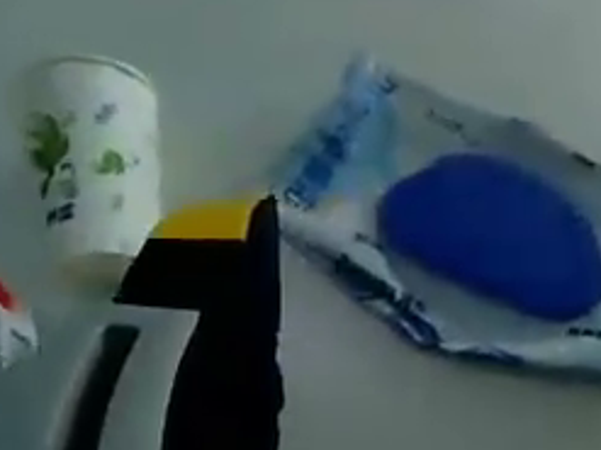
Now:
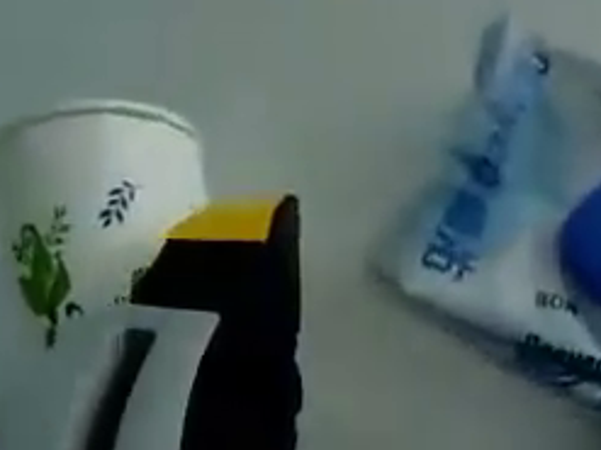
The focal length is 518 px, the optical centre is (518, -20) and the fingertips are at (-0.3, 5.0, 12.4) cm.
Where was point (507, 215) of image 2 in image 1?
[346, 178]
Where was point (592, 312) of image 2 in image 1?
[392, 253]
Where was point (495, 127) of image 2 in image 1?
[344, 120]
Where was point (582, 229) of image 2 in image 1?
[398, 198]
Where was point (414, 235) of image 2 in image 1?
[280, 177]
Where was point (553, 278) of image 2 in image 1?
[370, 225]
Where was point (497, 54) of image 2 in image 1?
[355, 74]
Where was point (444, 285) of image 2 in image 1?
[294, 213]
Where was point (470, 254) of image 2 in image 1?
[316, 198]
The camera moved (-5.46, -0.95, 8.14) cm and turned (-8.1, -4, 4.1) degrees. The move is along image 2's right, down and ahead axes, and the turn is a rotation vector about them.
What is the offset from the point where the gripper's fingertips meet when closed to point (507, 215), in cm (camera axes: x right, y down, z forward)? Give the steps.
In image 1: (346, 178)
Lens distortion: too large to triangulate
Depth ≈ 15.1 cm
Right of the camera ≈ -0.4 cm
Down from the camera ≈ 7.4 cm
From the fingertips = (right, down, depth) − fingertips = (-0.4, 7.4, 15.1) − (-0.3, 5.0, 12.4) = (-0.1, 2.4, 2.7) cm
Would closing now pinch that exact spot? no
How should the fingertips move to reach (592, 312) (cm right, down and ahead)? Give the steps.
In image 1: (392, 253)
Lens distortion: large, but it has little effect on this depth
With the camera's turn undone = (392, 253) rotated by (8.1, 4, -4.1) degrees = (452, 169)
Parallax in y = 169 − 312 = -143 px
Pixels from centre = 169 − (-20) = 189 px
Depth = (focal length × move down − pixels from centre × move ahead) ÷ parallax = (518 × (-0.95) − 189 × 8.14) ÷ (-143) = (-492.1 − 1538.46) ÷ (-143) = -2030.56 ÷ (-143) = 14.2 cm
Right of the camera ≈ 2.4 cm
Down from the camera ≈ 10.8 cm
From the fingertips = (right, down, depth) − fingertips = (2.4, 10.8, 14.2) − (-0.3, 5.0, 12.4) = (2.7, 5.8, 1.8) cm
Would closing now pinch that exact spot? no
